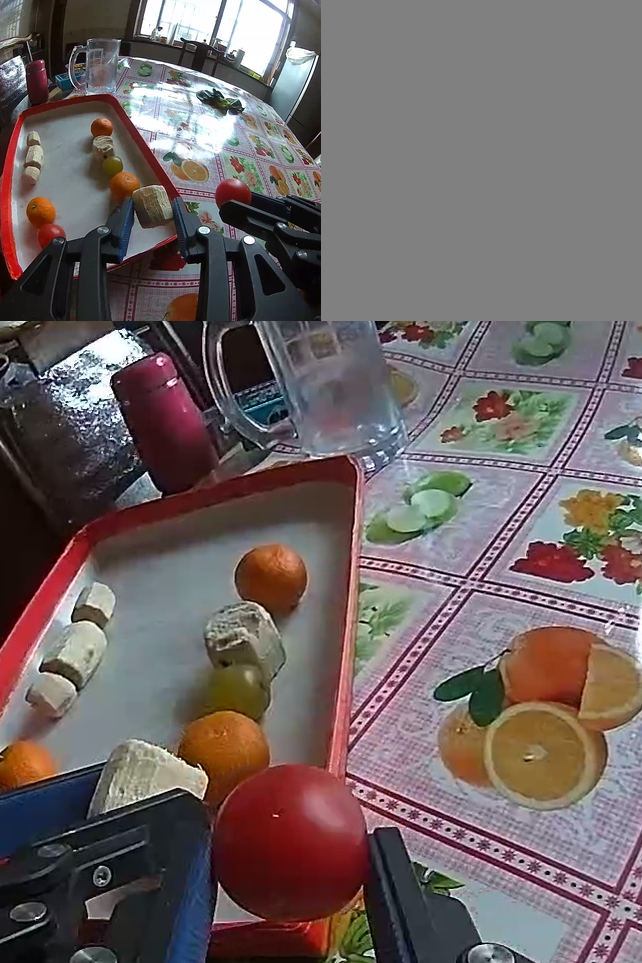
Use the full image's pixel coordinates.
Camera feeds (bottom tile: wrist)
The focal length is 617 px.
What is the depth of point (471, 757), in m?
0.218
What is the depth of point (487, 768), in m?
0.213
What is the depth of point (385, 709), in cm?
25.1
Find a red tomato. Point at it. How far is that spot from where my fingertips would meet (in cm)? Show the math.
Where the fingertips would meet: at (292, 853), depth ~ 12.9 cm
Red tomato: at (291, 843), depth ~ 11.4 cm
Ahead = object depth - fingertip depth = 11.4 - 12.9 = -1.5 cm
Right of the fingertips ~ 0.0 cm
Down from the fingertips ~ -0.7 cm
Straight-line distance = sqrt(ahead**2 + right**2 + down**2) = sqrt((-1.5)**2 + 0.0**2 + (-0.7)**2) = 1.7 cm
